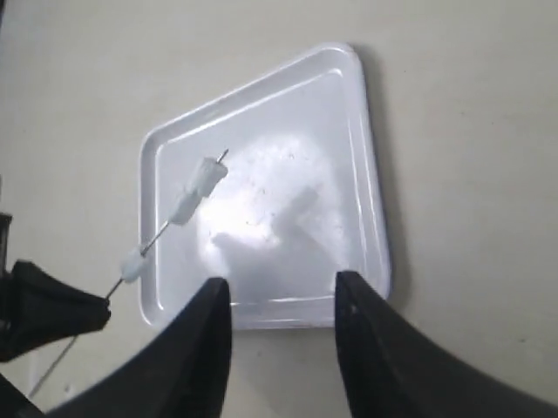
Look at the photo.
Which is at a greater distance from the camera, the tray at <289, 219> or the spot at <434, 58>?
The more distant is the tray at <289, 219>.
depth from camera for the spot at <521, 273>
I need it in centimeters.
I'd estimate 22.4 centimeters.
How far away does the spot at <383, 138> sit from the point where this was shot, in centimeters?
28.8 centimeters from the camera.
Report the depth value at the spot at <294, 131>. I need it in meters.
It's roughly 0.339 meters from the lens.
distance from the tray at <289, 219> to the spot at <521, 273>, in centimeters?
Roughly 15.8 centimeters in a straight line.
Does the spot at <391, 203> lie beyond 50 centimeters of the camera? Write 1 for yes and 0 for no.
0
